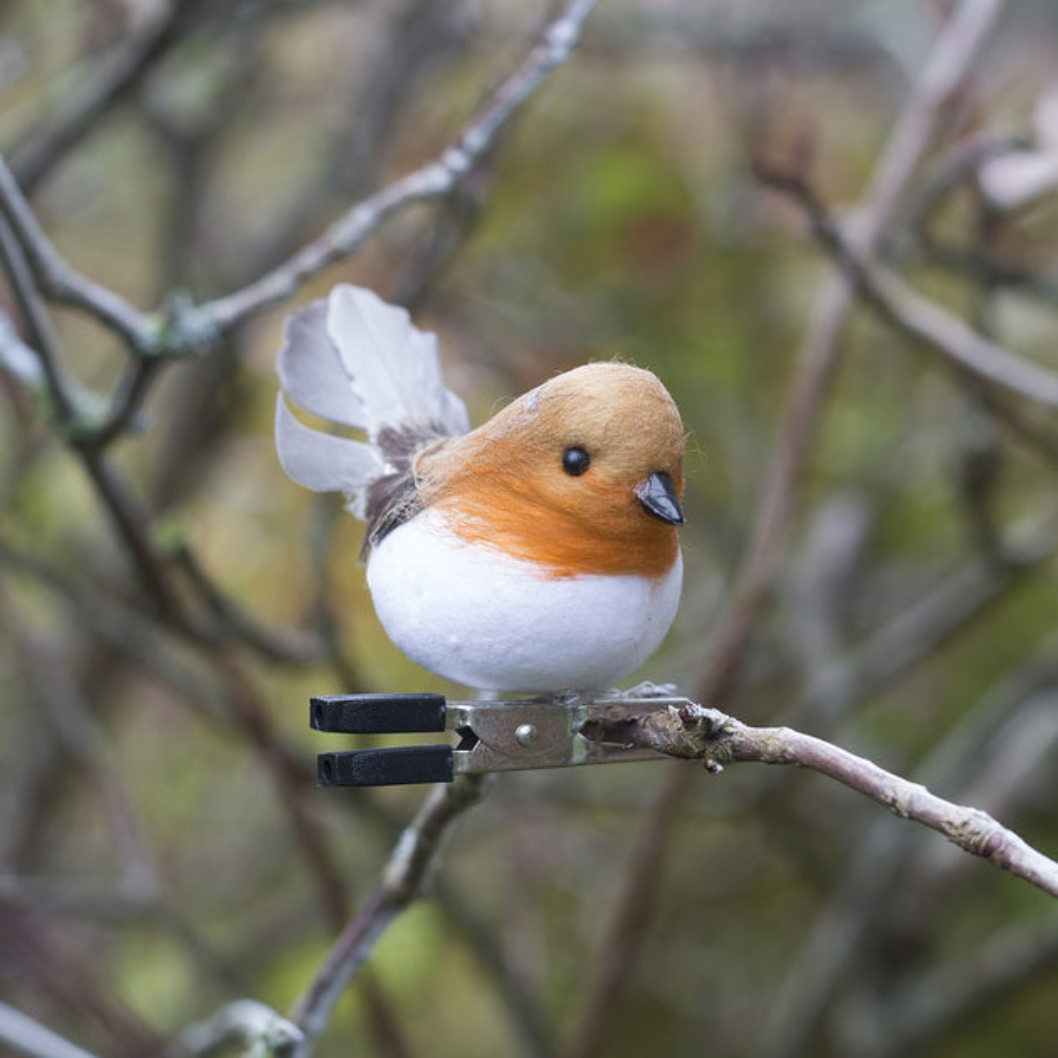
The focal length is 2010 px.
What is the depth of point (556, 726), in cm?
26.9
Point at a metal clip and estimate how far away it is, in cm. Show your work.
Pixel: (474, 734)
Opposite edges: (319, 754), (686, 701)
Size in pixels = sqrt((686 - 319)^2 + (754 - 701)^2) = 371 px
Real size: about 4.9 cm
Distance = focal length * real size / size in pixels = 2010 * 4.9 / 371 = 26.5 cm
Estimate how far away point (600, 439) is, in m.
0.26
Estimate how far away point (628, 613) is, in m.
0.27
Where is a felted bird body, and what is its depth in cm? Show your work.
Pixel: (494, 501)
Opposite edges: (286, 340), (665, 632)
Size in pixels = sqrt((665 - 286)^2 + (632 - 340)^2) = 478 px
Real size: about 6.4 cm
Distance = focal length * real size / size in pixels = 2010 * 6.4 / 478 = 26.9 cm
